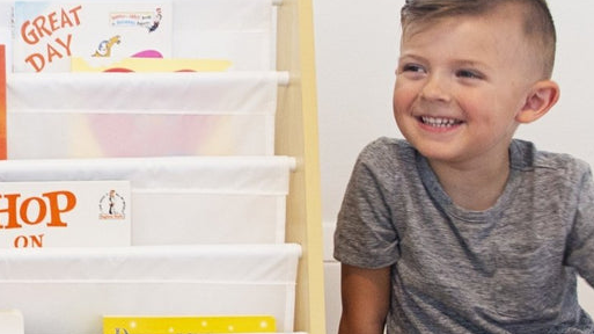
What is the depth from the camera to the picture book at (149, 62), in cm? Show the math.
Edge pixels: (70, 63), (230, 63)
True size parallel to the image plane ≈ 18.1 cm
Size in the image = 230 - 70 = 160 px
Focal length ≈ 1410 px
Distance from the camera = focal length * true size / size in the image = 1410 * 18.1 / 160 = 159.5 cm
